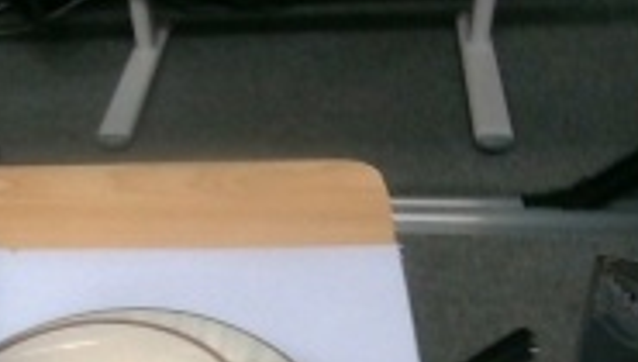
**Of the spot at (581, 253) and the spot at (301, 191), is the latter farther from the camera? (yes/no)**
no

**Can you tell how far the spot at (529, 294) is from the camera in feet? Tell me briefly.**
Close to 4.0 ft.

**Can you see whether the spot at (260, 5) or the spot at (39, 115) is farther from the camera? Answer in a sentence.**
The spot at (260, 5) is deeper.

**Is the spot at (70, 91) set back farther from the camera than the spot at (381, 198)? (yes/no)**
yes

